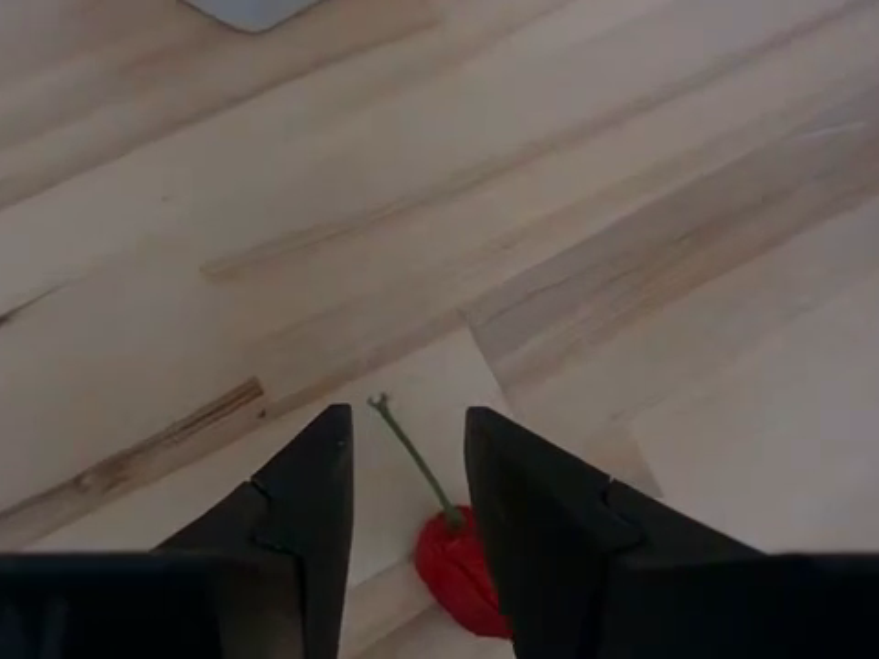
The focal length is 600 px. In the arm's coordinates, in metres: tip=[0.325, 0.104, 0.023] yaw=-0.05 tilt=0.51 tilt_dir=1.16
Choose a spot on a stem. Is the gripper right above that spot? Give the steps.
Stem: pixel (405, 456)
Going straight down, the gripper lands at: (373, 433)
Gap right in the image: about 0.008 m
Gap up in the image: about -0.006 m
Image right, in the arm's axes = (cos(yaw), sin(yaw)) = (cos(-0.05), sin(-0.05)) = (0.999, -0.050)
Image up, in the arm's axes = (-sin(yaw), cos(yaw)) = (0.050, 0.999)
Move = gap right * image right + gap up * image up = 0.008 * (0.999, -0.050) + (-0.006) * (0.050, 0.999) = (0.008, -0.006) m
Goal = tip + move = (0.325, 0.104) + (0.008, -0.006) = (0.333, 0.098) m
Distance to move = sqrt(0.008^2 + (-0.006)^2) = 0.010 m
Lined up (within 0.02 m)? 0.010 < 0.02, so yes
